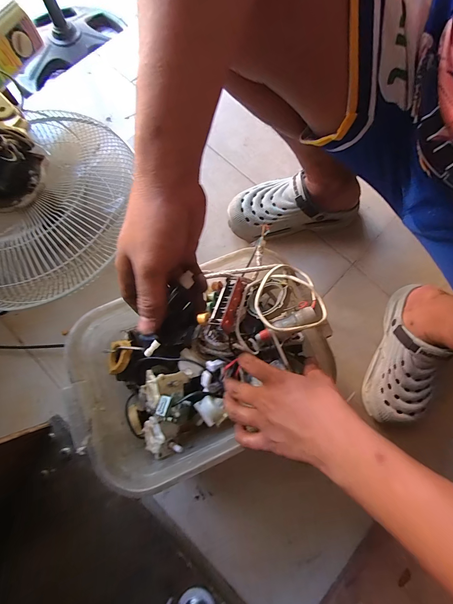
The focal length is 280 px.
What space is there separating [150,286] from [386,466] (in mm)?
244

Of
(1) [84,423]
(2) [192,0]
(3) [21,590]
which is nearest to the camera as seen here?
(2) [192,0]

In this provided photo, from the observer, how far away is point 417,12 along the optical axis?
9.96 inches

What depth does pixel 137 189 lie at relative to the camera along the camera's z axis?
21.8 centimetres

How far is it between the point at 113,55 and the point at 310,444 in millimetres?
993

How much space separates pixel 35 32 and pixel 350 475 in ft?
3.08

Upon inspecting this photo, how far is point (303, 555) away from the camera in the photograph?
0.50 m

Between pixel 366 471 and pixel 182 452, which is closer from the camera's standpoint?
pixel 366 471

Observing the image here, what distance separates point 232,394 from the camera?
345mm

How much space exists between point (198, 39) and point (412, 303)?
0.52 meters

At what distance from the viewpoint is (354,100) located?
294 mm

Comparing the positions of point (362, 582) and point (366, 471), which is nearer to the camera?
point (366, 471)

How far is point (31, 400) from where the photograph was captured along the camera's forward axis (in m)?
0.54

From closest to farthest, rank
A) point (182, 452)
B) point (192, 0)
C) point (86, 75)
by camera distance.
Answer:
point (192, 0) < point (182, 452) < point (86, 75)

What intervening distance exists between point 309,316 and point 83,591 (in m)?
0.55

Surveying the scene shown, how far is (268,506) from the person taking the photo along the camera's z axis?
1.677 feet

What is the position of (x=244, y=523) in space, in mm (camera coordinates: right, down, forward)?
(32, 393, 501)

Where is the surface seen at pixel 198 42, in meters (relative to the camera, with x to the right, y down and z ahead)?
(-0.019, -0.183, 0.197)

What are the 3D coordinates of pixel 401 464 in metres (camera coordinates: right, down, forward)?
(0.144, 0.134, 0.232)

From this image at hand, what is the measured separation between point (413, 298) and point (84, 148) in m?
0.81

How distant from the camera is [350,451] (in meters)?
0.24

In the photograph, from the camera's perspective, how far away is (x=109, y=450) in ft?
1.19

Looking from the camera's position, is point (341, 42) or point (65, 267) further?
point (65, 267)
